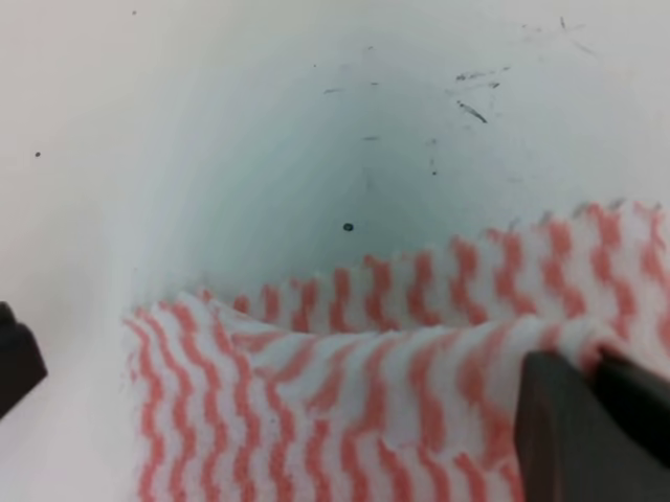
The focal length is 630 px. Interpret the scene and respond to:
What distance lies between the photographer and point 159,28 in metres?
0.30

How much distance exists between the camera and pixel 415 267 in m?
0.22

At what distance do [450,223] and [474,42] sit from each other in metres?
0.07

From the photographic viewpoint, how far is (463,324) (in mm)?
204

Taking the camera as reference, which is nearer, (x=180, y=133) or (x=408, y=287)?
(x=408, y=287)

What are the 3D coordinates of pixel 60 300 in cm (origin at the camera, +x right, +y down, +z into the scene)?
(-11.3, 1.4, 27.4)

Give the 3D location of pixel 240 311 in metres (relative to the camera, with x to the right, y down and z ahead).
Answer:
(-0.031, 0.016, 0.237)

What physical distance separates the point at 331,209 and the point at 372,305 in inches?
1.62

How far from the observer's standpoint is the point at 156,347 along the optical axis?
0.23 meters

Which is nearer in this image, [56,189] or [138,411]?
[138,411]

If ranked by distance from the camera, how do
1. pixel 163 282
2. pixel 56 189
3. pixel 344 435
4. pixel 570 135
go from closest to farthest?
pixel 344 435, pixel 570 135, pixel 163 282, pixel 56 189

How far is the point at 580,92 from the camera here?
0.21 m

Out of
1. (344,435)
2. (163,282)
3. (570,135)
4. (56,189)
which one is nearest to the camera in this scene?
(344,435)

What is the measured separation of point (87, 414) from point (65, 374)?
2.1 centimetres

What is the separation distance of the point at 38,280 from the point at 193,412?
0.383 feet

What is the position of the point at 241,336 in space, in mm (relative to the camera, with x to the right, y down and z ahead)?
(-27, 22, 209)

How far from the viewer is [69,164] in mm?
295

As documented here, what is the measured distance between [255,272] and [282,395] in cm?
6.0

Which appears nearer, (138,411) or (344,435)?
(344,435)

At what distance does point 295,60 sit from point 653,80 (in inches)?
5.22

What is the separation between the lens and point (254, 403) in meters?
0.20

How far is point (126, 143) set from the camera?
11.24 inches

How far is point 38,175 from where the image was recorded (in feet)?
0.99
